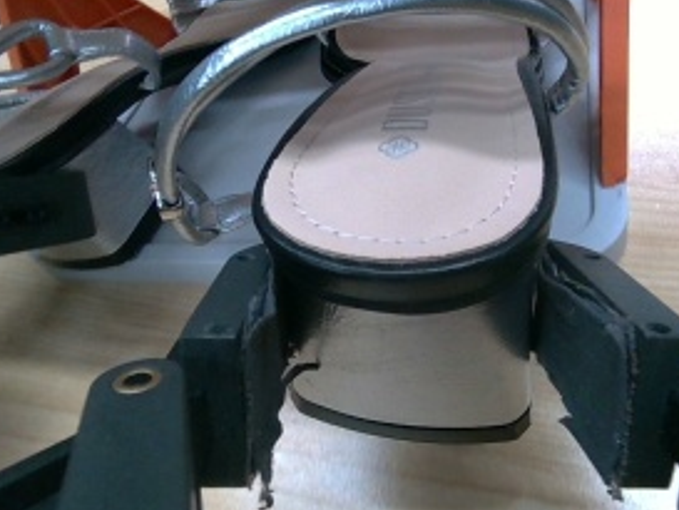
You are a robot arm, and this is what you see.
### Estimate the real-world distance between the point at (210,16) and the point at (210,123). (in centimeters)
approximately 7.3 cm

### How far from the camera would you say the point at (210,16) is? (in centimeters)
approximately 29.1 cm

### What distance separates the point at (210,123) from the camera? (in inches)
approximately 10.2 in

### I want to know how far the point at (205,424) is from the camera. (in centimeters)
approximately 7.2 cm

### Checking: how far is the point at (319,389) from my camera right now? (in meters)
approximately 0.099 m

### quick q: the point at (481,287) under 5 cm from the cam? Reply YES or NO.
NO

